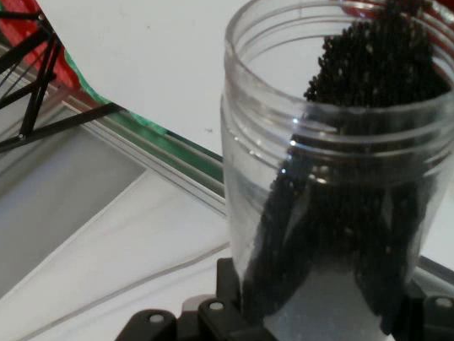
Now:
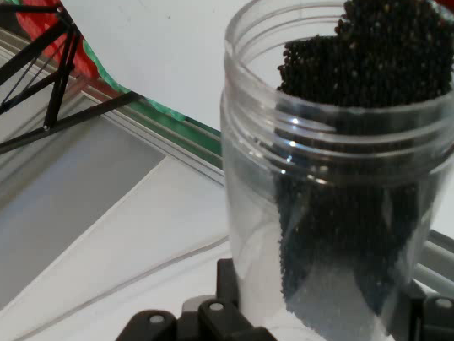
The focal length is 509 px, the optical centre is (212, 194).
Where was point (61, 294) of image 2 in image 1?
[32, 310]
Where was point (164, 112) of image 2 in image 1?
[145, 125]
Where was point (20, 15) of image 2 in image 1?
[2, 22]
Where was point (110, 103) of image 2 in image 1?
[89, 113]
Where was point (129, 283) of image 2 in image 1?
[104, 299]
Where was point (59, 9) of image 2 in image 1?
[40, 17]
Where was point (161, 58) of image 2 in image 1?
[143, 70]
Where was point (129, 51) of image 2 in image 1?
[111, 61]
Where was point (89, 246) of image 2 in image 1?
[64, 261]
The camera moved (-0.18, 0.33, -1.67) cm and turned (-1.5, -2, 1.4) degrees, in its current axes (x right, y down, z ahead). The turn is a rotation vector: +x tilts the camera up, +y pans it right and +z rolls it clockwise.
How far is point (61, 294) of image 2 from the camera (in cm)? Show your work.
In image 1: (32, 310)
Lens distortion: small
Without the rotation = (32, 310) rotated by (1.5, 2, -1.4) degrees = (55, 299)
Shift in x = 55 − 61 = -6 px, too small to triangulate
Depth ≈ 83.8 cm
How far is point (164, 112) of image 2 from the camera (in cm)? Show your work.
In image 1: (145, 125)
Lens distortion: small
Without the rotation = (145, 125) rotated by (1.5, 2, -1.4) degrees = (161, 113)
Shift in x = 161 − 164 = -3 px, too small to triangulate
Depth ≈ 92.4 cm
